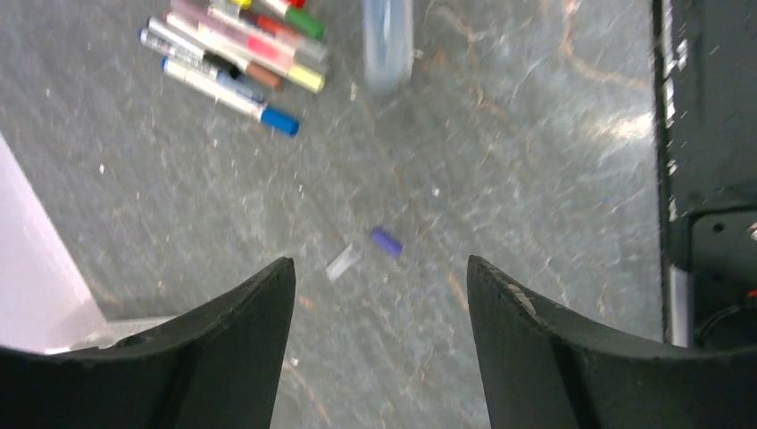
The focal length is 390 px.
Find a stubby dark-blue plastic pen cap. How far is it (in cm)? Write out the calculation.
Location: (274, 118)
Edges: (263, 112), (297, 129)
Size in the image = √((297 - 263)² + (129 - 112)²) = 38 px
Actual size ≈ 3.3 cm
Distance from the camera = focal length · actual size / size in the image = 390 · 3.3 / 38 = 33.9 cm
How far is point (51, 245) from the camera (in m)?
0.539
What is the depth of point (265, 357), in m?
0.109
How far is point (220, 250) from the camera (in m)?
0.440
